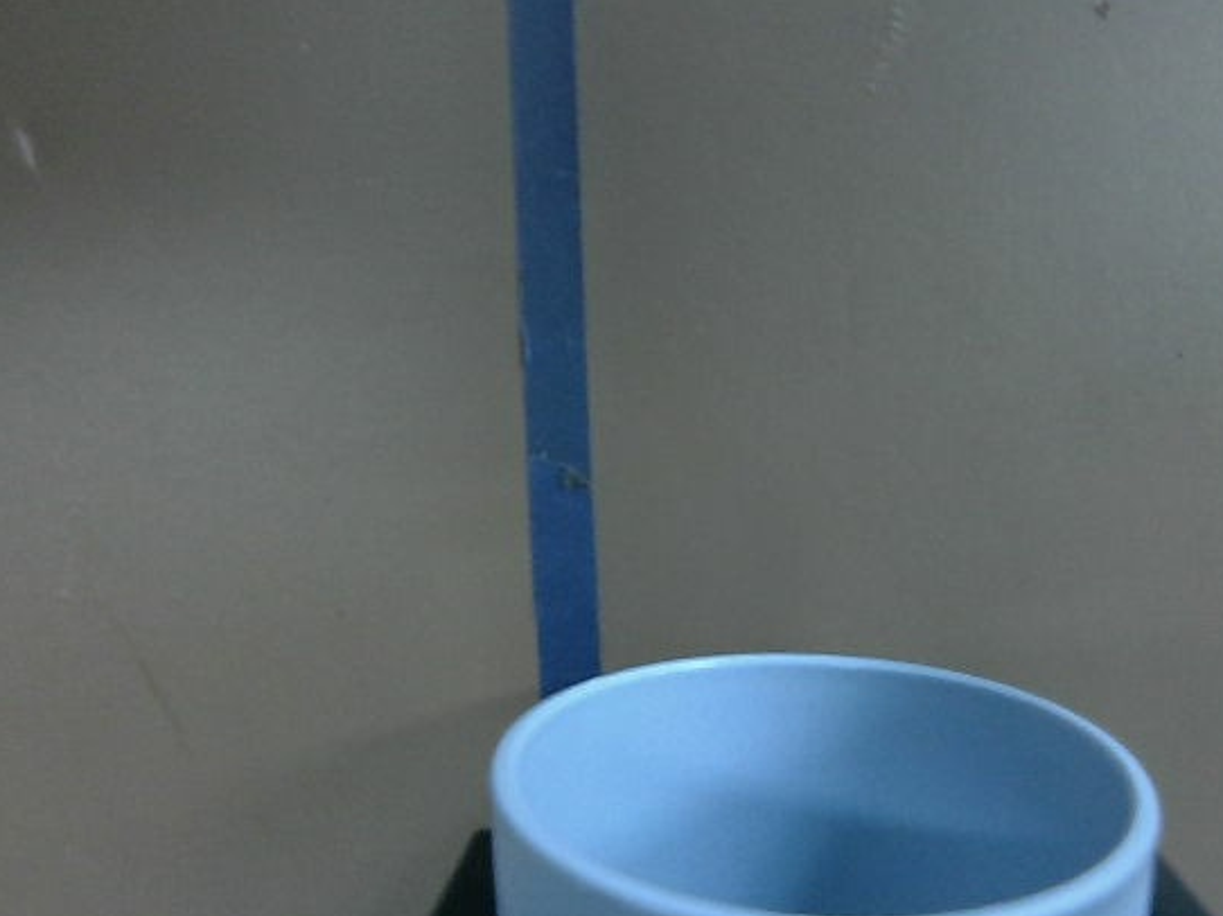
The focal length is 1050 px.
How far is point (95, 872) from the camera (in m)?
0.16
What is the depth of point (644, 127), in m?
0.16
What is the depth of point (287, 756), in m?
0.16
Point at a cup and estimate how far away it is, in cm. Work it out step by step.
Pixel: (750, 835)
Edges: (495, 838), (1156, 838)
Size in the image = 1156 - 495 = 661 px
Real size: about 8.7 cm
Distance = focal length * real size / size in the image = 1050 * 8.7 / 661 = 13.8 cm
